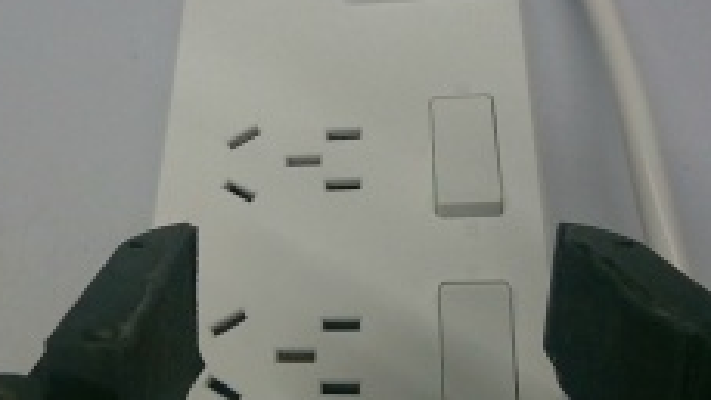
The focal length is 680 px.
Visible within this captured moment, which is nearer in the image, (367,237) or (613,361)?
(613,361)

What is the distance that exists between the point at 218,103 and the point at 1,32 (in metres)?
0.099

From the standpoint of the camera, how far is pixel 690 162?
0.169 m

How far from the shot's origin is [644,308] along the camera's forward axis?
7.8 centimetres

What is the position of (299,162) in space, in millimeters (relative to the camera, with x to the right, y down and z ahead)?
(-13, -8, 151)

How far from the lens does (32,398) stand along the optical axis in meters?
0.064

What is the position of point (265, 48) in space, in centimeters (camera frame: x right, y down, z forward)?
(-2.2, -3.7, 16.6)

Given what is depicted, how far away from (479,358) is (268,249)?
4.8cm

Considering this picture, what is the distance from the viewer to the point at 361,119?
154 mm

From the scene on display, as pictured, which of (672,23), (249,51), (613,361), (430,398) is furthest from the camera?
(672,23)

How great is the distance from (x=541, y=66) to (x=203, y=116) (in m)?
0.090

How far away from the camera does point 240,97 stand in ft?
0.525

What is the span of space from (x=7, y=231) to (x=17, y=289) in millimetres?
18

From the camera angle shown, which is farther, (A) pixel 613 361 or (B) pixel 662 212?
(B) pixel 662 212

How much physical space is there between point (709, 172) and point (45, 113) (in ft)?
0.587

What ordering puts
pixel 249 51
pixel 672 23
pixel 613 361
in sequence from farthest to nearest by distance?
pixel 672 23, pixel 249 51, pixel 613 361

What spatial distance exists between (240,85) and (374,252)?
0.177ft

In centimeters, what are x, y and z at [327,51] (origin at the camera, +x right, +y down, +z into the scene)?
(-0.7, -3.6, 16.3)

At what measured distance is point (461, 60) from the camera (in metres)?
0.158

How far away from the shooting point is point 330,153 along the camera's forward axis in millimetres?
151

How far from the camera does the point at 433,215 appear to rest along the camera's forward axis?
142 millimetres

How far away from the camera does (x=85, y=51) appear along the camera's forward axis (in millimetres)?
202
